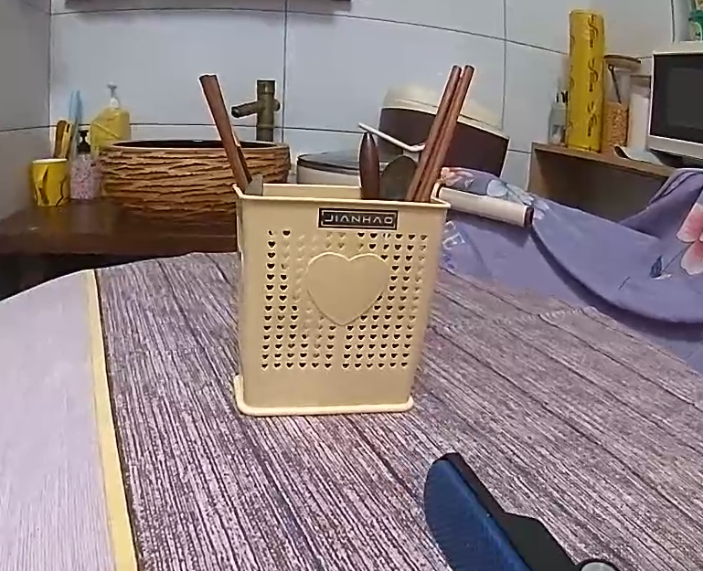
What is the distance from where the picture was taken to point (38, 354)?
1.394ft

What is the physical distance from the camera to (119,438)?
331 mm

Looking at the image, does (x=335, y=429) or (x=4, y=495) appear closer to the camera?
(x=4, y=495)

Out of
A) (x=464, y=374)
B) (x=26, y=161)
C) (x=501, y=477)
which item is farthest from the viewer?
(x=26, y=161)

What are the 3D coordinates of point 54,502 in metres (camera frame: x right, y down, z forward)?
(-0.157, 0.121, 0.259)

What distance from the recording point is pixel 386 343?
0.398 meters

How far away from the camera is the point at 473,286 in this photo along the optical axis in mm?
762

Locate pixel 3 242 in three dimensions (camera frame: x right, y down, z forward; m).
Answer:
(-0.610, -0.082, 0.855)

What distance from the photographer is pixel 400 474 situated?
0.339m

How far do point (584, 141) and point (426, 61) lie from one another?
17.84 inches

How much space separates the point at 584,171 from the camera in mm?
1449

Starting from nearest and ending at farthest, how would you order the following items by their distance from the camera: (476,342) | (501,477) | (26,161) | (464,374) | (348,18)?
(501,477)
(464,374)
(476,342)
(26,161)
(348,18)

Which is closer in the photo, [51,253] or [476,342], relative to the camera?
[476,342]

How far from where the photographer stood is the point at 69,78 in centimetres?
120.4

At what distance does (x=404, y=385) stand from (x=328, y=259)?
11.8cm

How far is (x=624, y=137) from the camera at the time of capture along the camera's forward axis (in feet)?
4.067

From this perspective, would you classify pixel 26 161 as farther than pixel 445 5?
No

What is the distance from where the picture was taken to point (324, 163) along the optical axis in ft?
3.247

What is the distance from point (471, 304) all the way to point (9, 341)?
51.9 cm

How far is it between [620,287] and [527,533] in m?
0.905

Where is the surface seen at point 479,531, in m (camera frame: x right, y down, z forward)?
(0.025, 0.043, 0.093)

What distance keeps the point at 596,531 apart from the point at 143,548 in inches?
10.21

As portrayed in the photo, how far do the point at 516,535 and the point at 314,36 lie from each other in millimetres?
1389
